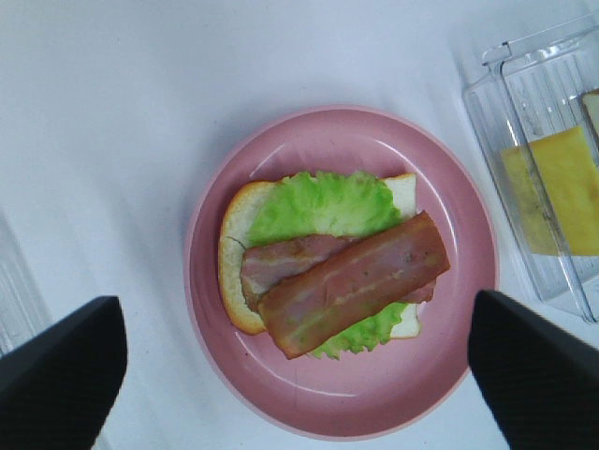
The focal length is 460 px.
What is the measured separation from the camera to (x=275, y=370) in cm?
30.0

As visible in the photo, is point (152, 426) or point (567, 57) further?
point (567, 57)

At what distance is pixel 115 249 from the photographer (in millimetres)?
288

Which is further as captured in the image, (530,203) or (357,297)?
(530,203)

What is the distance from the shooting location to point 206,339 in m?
0.276

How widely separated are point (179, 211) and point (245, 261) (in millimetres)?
59

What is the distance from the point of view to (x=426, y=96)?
1.114 ft

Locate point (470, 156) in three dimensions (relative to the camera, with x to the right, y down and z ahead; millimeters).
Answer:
(129, -36, 346)

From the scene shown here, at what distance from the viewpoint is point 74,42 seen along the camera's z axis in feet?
0.935

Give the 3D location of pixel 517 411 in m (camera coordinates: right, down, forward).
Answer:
(0.047, 0.044, 0.100)

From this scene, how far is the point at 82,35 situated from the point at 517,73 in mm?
308

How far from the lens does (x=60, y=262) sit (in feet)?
0.921

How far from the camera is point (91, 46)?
0.287m

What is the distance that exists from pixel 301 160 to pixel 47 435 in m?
0.239

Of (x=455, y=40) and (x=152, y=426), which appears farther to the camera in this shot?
(x=455, y=40)

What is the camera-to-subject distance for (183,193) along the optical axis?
0.298m

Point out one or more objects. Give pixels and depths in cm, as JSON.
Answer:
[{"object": "green lettuce leaf", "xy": [318, 201], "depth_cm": 29.1}, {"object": "white bread slice", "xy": [235, 244], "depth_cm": 28.0}]
